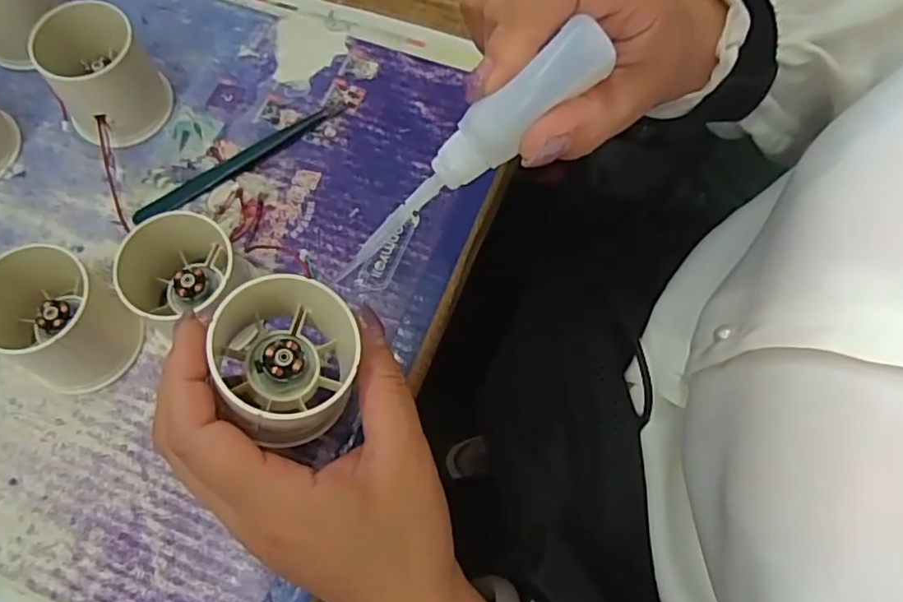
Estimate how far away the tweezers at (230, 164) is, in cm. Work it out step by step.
Edges: (133, 223), (345, 104)
Real size across the line of sight ≈ 13.2 cm
Size in pixels = √((345 − 133)² + (223 − 104)²) = 243 px
Focal length ≈ 610 px
Distance = focal length × real size ÷ size in pixels = 610 × 13.2 ÷ 243 = 33.1 cm
